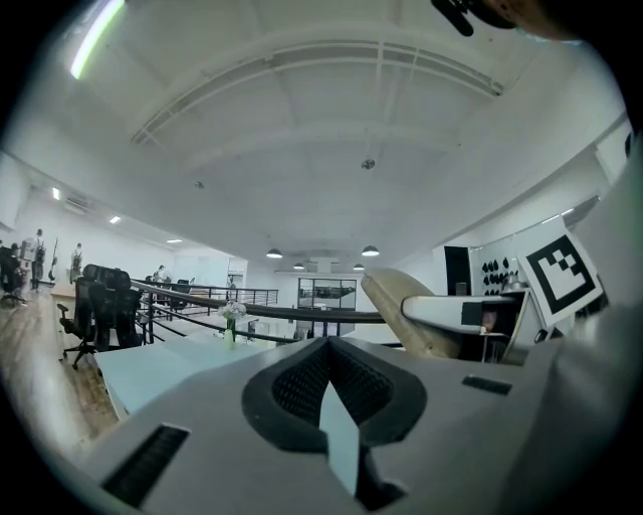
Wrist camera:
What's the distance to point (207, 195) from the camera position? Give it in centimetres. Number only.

301.1

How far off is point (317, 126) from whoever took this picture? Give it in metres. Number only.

1.865

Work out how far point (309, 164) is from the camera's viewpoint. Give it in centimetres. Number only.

262.9

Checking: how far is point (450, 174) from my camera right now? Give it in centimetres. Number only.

204.0

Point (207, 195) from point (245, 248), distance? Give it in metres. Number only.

2.207

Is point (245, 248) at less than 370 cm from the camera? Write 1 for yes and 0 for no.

0

